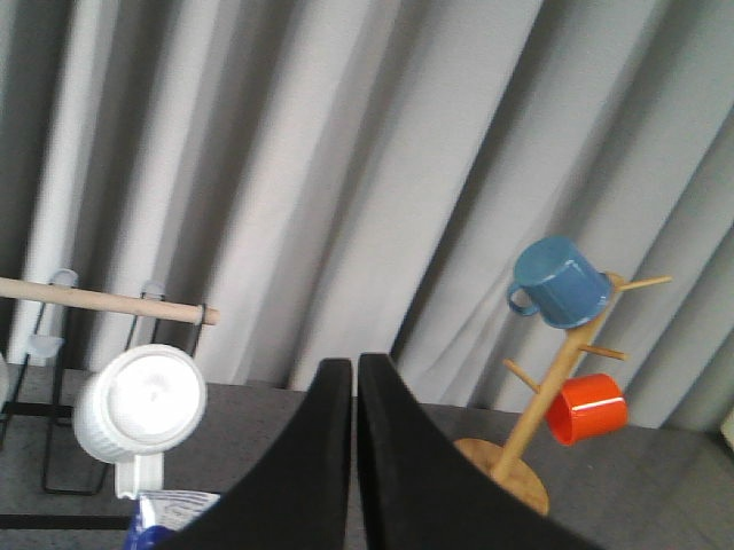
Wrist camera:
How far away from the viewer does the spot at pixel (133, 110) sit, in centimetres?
51.2
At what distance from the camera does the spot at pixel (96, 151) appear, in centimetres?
51.4
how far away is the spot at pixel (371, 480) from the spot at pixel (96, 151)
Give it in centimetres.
51.2
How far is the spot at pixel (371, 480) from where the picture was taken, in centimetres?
8.2
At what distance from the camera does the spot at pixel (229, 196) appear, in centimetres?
59.1
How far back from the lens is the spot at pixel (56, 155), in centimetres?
48.8
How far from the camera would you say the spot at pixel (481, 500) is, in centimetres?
6.6
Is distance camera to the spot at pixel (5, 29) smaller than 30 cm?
no
